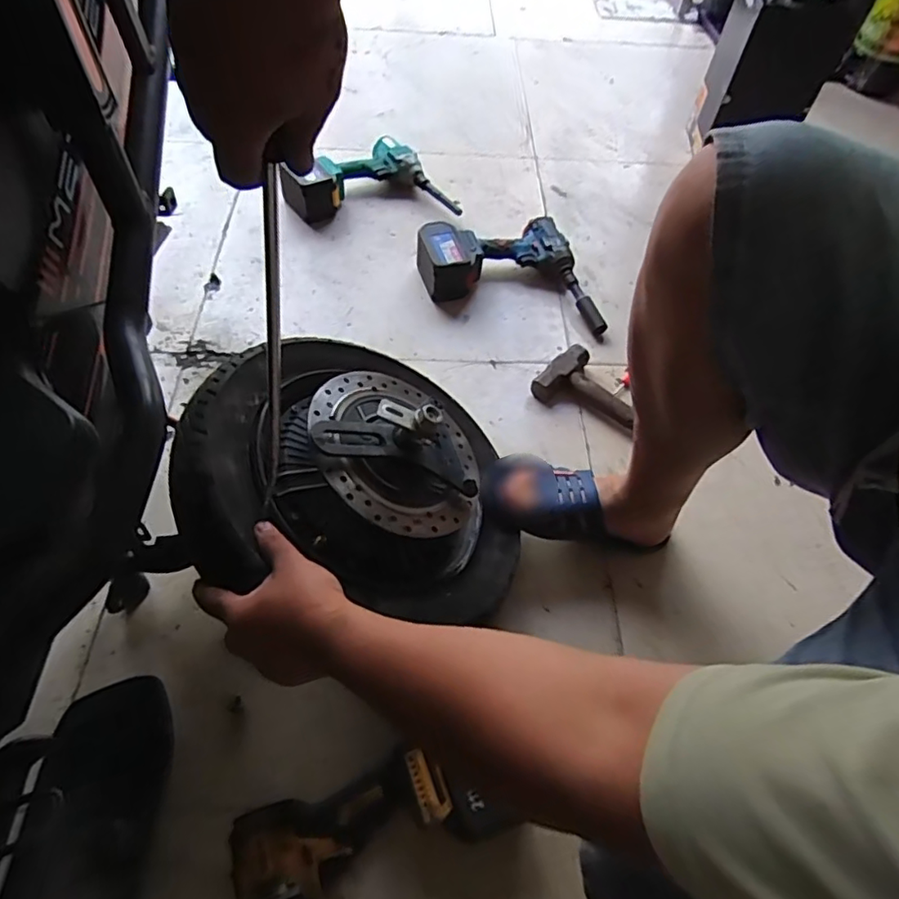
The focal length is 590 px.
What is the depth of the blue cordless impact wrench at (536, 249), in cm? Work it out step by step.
Edge pixels: (416, 263), (595, 304)
Real size across the view ≈ 30.9 cm
Size in the image = √((595 - 416)² + (304 - 263)²) = 184 px
Depth = focal length · real size / size in the image = 590 · 30.9 / 184 = 99.1 cm
